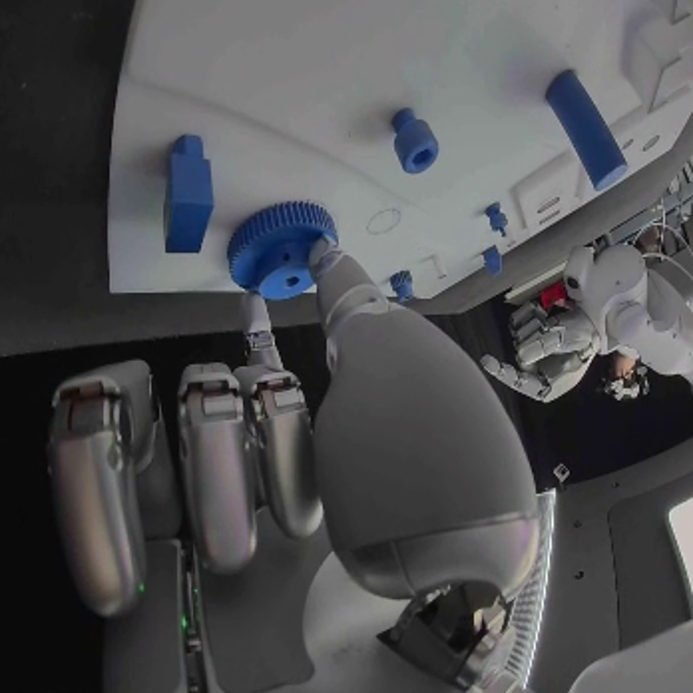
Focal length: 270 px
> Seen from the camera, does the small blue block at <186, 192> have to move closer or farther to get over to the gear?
farther
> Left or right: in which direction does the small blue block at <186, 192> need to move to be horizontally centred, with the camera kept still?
right
